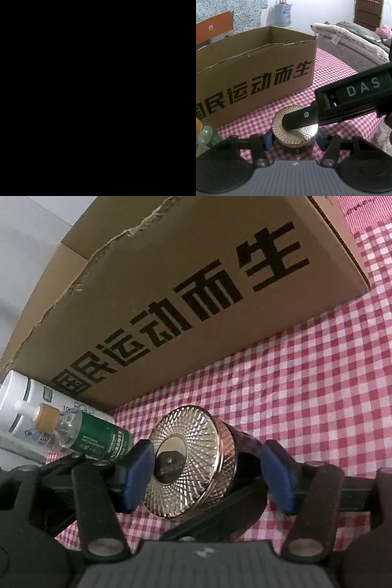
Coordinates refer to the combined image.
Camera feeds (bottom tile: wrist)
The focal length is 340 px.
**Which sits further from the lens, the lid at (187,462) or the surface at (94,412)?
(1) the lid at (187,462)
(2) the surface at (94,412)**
(2) the surface at (94,412)

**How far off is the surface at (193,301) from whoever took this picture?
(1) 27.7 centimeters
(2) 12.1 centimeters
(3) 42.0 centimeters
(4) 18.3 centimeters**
(4) 18.3 centimeters

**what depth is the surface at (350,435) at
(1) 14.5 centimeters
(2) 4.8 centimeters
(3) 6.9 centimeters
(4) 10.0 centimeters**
(1) 14.5 centimeters

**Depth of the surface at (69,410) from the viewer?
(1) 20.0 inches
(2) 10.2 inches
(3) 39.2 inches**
(2) 10.2 inches

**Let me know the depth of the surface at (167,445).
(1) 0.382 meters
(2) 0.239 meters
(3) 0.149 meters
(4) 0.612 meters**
(3) 0.149 meters

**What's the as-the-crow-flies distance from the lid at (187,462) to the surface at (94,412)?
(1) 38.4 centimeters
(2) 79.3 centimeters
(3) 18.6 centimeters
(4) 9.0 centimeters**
(3) 18.6 centimeters

